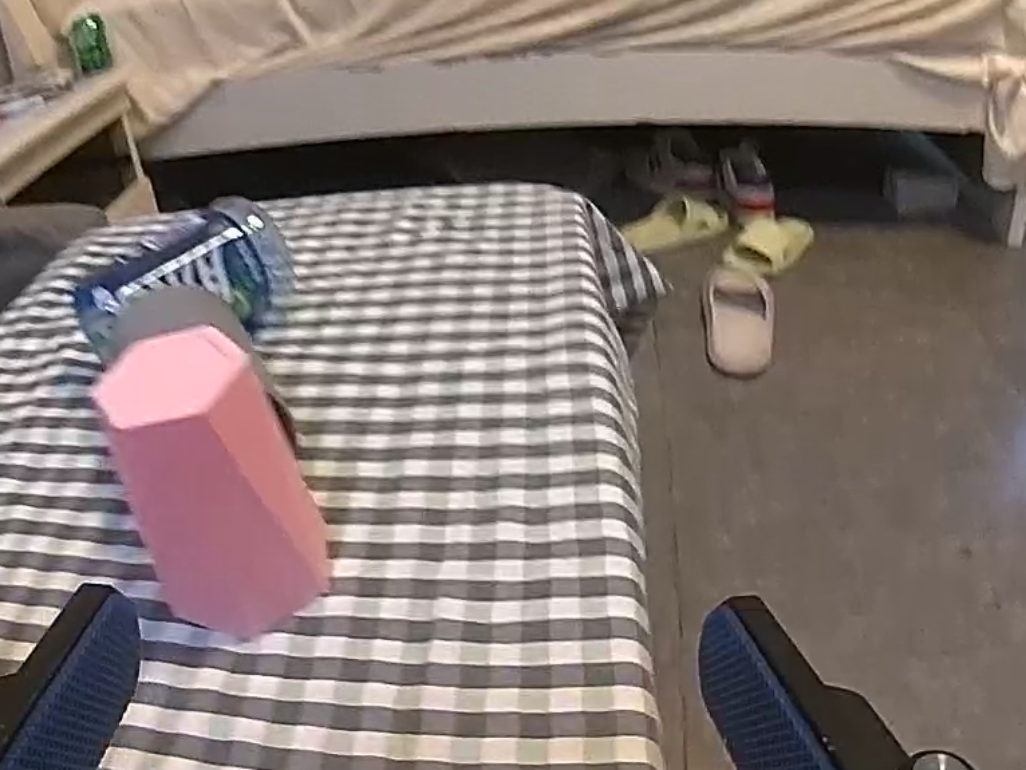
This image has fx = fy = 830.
The vertical direction in the picture that takes the pink hexagonal cup to the blue-labelled bottle is up.
In order to be centred horizontally, the pink hexagonal cup would have to be shifted to the right.
the depth move for the blue-labelled bottle to reach the pink hexagonal cup, relative to the camera, is closer
